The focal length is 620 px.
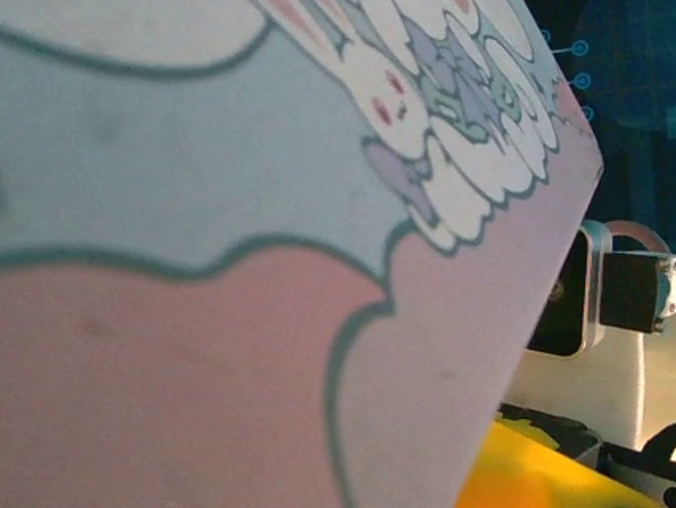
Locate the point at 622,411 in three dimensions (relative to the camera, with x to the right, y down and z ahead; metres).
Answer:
(0.089, 0.049, 0.192)

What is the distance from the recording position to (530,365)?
0.203 metres

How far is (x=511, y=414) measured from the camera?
180 millimetres

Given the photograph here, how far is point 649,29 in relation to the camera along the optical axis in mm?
630

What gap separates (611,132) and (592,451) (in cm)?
57.4

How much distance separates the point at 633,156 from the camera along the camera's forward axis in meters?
0.641

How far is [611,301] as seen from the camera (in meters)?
0.189

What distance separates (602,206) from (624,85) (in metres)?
0.132

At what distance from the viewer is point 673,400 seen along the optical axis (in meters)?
0.450

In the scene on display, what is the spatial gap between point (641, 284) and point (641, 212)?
0.512 metres

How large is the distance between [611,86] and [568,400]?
55.1 cm

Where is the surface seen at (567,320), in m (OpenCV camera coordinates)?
(0.070, 0.020, 0.189)

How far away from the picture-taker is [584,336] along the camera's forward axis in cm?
18.6

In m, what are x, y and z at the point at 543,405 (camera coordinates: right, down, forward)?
(0.066, 0.049, 0.200)

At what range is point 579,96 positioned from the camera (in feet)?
2.168

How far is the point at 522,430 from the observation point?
0.539 ft
